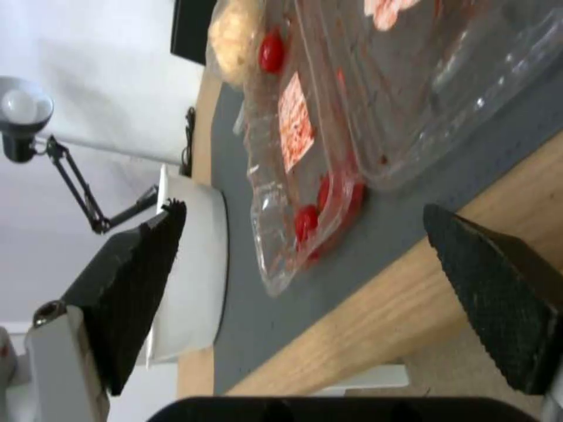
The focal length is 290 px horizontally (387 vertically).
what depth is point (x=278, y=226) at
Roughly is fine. 213 millimeters
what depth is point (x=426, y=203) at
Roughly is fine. 135 millimeters
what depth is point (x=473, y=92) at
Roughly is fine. 118 millimeters
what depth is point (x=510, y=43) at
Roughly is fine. 108 millimeters
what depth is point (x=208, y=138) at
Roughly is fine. 626 millimeters
